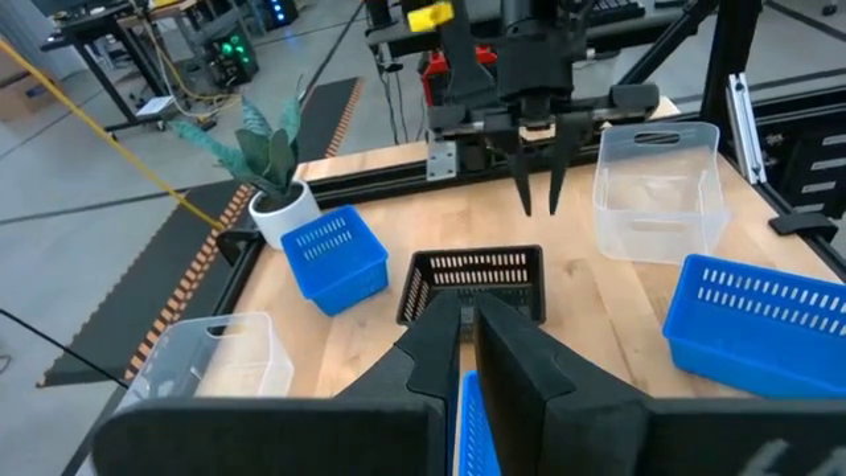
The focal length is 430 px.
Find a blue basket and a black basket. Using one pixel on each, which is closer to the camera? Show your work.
Blue basket: at (333, 249), depth ≈ 64.9 cm
Black basket: at (500, 271), depth ≈ 51.7 cm
Comparison: 51.7 < 64.9
Closer: black basket
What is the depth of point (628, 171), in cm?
64.1
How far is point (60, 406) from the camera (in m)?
1.659
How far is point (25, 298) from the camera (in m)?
2.308
